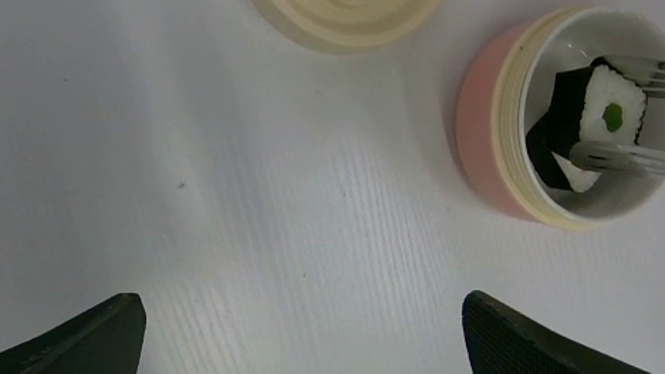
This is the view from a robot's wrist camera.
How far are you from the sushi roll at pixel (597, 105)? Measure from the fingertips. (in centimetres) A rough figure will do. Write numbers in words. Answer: Twenty centimetres
